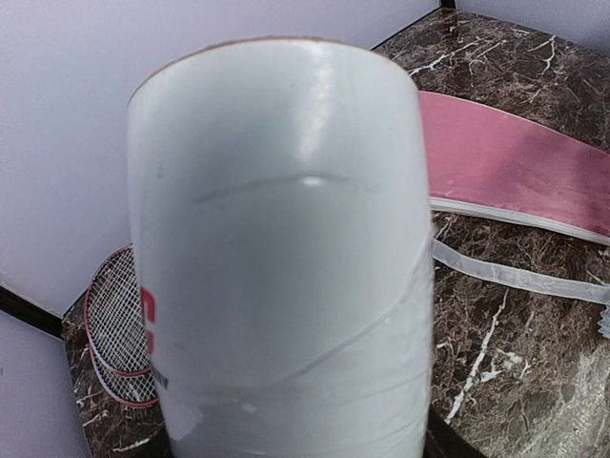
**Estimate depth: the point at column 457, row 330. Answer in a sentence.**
The point at column 457, row 330 is at a depth of 0.275 meters.

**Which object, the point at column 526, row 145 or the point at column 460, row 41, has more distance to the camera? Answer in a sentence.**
As for the point at column 526, row 145 and the point at column 460, row 41, the farther away is the point at column 460, row 41.

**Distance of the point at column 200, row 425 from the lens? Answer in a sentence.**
The picture puts the point at column 200, row 425 at a depth of 0.054 meters.

